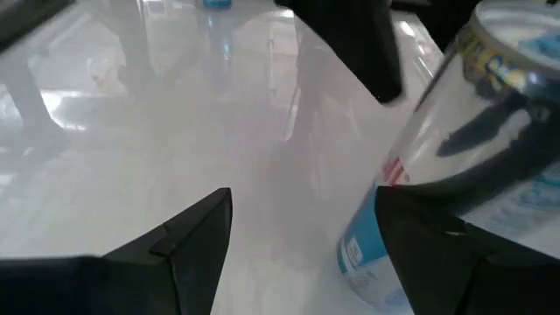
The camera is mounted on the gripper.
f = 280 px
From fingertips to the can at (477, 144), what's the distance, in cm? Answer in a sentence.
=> The can at (477, 144) sits 5.8 centimetres from the gripper's fingertips.
